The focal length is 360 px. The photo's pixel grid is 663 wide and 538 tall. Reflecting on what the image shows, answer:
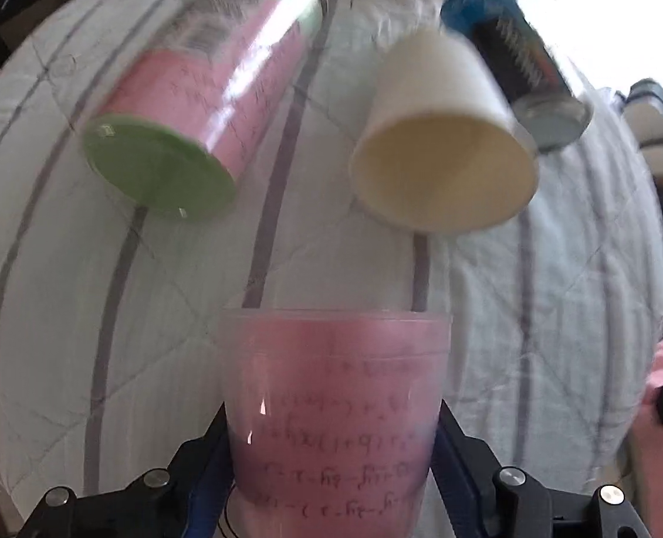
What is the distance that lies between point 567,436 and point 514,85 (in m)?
0.183

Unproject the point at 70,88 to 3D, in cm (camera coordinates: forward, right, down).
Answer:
(16.2, -16.1, -12.0)

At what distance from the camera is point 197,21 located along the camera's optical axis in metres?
0.106

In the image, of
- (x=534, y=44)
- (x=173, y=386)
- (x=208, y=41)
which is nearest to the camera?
(x=208, y=41)

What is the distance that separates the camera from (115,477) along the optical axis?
0.109m

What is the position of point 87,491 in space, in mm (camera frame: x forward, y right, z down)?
(104, -104, 89)

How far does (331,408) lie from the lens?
7.3 cm

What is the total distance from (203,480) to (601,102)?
1.272 feet

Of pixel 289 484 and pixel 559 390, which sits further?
pixel 559 390

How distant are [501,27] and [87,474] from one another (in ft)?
0.988

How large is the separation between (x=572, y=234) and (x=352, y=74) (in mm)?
159

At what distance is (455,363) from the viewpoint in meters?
0.146

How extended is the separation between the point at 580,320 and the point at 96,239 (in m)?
0.248

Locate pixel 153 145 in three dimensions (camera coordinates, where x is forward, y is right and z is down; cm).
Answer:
(10.2, -5.6, -4.1)

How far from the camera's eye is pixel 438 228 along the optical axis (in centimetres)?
15.9

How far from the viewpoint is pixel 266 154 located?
161 mm

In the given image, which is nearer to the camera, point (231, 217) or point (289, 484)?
point (289, 484)

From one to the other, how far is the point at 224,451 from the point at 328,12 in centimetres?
25.8

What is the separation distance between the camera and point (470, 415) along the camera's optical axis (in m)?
0.139

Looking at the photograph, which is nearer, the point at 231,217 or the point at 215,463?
the point at 215,463

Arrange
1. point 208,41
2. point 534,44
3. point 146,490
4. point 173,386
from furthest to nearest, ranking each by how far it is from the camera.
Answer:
1. point 534,44
2. point 173,386
3. point 208,41
4. point 146,490

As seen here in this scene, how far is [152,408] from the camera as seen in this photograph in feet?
0.397

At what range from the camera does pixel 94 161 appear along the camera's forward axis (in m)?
0.113
